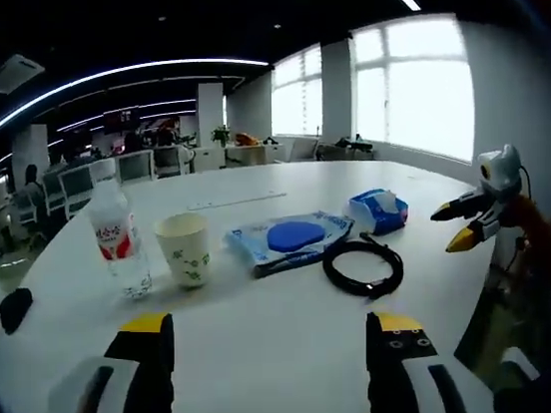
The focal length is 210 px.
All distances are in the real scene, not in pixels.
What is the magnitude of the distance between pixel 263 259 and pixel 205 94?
5.781 meters

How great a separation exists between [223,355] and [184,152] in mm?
3161

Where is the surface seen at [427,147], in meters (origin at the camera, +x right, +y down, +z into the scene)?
(1.717, -0.697, 1.860)

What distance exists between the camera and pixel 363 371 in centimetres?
13.5

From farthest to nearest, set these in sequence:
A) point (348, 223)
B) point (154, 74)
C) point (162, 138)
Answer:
1. point (154, 74)
2. point (162, 138)
3. point (348, 223)

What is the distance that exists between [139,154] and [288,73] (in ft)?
12.192

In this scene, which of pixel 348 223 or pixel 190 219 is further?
pixel 348 223

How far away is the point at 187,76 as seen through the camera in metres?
4.236

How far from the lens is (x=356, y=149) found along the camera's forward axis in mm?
2511

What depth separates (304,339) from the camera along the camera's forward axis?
0.180m

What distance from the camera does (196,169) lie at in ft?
10.446

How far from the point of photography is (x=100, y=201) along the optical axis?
172mm

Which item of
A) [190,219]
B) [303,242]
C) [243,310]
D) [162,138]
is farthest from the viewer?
[162,138]

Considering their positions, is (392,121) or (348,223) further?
(392,121)

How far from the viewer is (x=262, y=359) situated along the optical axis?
0.157 meters

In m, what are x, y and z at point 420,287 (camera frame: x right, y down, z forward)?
(0.210, 0.114, 0.234)

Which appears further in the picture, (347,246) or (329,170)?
(329,170)

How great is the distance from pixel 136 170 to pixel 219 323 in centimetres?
256.4

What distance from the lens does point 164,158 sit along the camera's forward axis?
104.76 inches

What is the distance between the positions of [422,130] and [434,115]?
0.255m

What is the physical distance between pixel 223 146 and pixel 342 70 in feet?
8.026

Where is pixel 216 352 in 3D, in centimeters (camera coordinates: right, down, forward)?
(-5.8, 14.0, 16.1)

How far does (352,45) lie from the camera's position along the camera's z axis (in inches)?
96.92
